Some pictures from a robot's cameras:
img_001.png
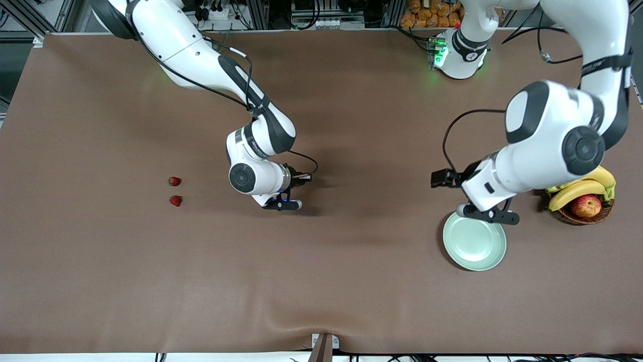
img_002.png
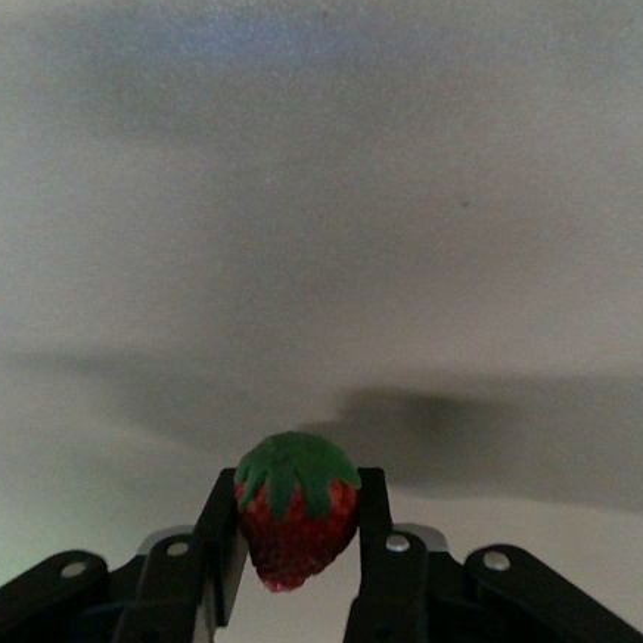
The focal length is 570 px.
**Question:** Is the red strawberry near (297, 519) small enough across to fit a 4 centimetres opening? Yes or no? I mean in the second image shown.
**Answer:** Yes.

